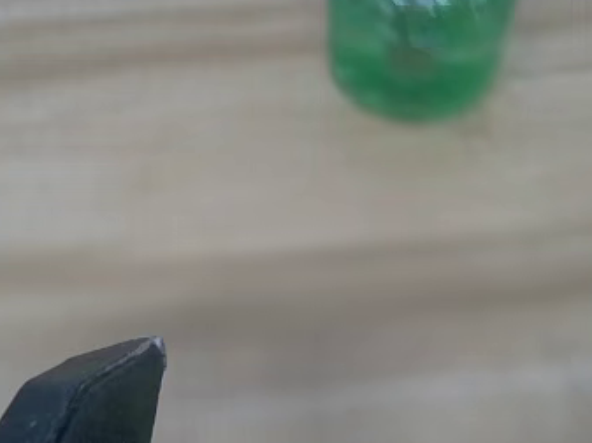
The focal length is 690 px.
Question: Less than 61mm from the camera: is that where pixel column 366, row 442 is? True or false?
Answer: false

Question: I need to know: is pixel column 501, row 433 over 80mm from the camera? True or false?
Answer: true

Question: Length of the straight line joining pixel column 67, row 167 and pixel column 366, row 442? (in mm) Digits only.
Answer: 95

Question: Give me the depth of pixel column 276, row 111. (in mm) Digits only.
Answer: 172

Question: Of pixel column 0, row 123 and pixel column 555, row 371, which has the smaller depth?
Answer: pixel column 555, row 371

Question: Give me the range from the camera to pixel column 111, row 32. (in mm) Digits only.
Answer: 191

